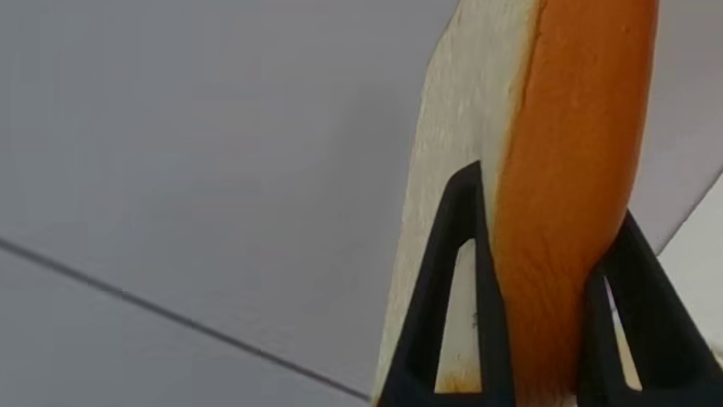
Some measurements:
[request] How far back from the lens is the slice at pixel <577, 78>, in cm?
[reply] Depth: 9.0 centimeters.
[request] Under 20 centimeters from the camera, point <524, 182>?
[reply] yes
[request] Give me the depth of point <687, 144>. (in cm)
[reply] Around 43.3 centimeters.
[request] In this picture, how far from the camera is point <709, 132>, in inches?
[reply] Close to 17.2 inches.
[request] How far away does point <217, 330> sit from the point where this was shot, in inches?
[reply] About 13.5 inches from the camera.
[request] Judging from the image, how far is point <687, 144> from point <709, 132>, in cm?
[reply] Roughly 1.9 centimeters.
